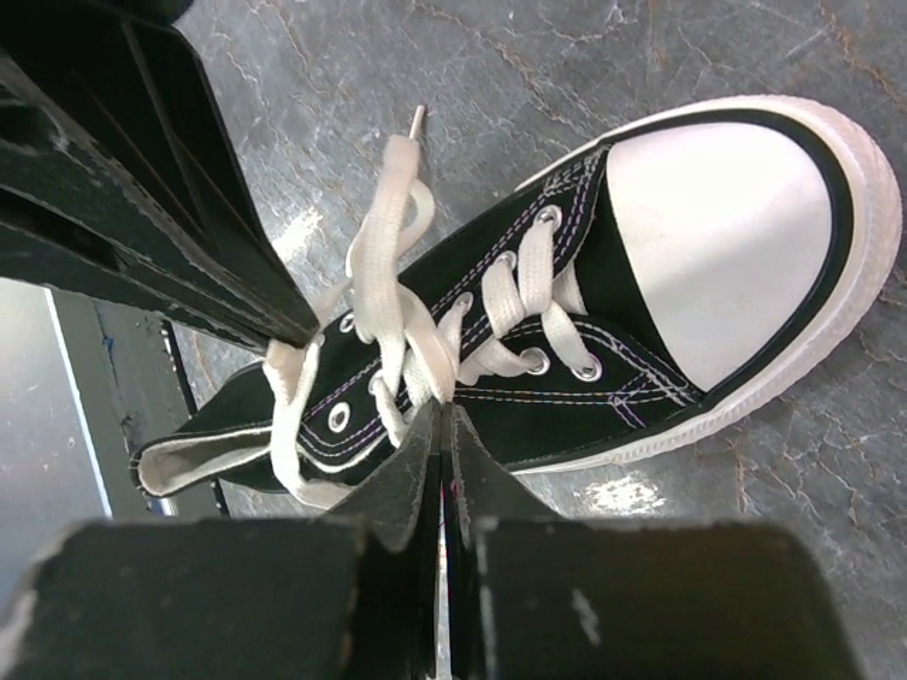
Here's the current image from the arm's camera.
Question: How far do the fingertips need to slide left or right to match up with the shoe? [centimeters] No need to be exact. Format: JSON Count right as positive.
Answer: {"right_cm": 5}

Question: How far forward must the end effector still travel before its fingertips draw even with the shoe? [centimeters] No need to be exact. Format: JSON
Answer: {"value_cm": 2}

